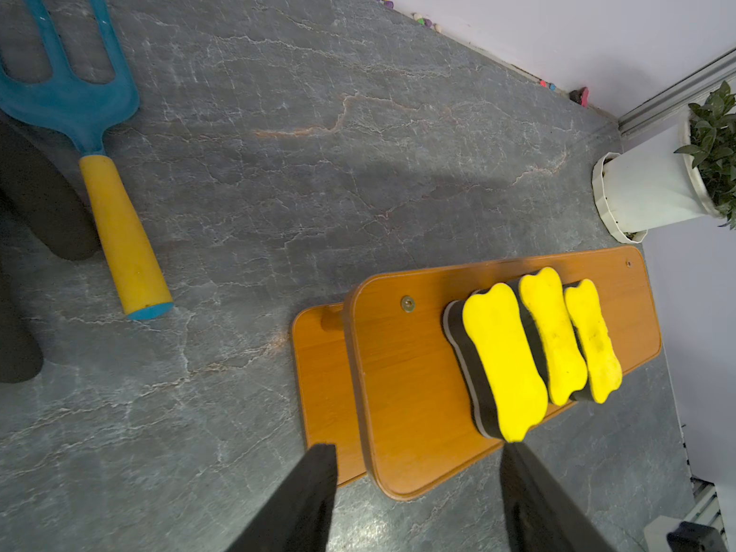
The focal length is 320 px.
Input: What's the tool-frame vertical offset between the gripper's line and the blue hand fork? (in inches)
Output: 3.5 up
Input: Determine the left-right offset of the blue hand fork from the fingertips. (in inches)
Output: 8.8 to the left
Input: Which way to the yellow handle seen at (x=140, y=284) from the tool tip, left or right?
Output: left
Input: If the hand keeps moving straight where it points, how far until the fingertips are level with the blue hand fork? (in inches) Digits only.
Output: 6.6
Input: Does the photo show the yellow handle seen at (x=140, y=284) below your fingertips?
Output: no
